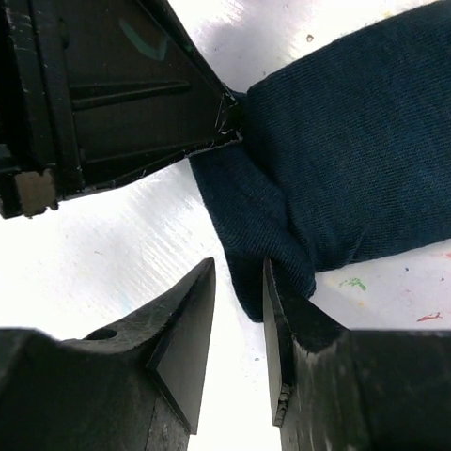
Q: Is the navy fabric sock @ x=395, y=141 less than 0.031 m from where the fingers end? Write 1 for yes and 0 for no.
A: 0
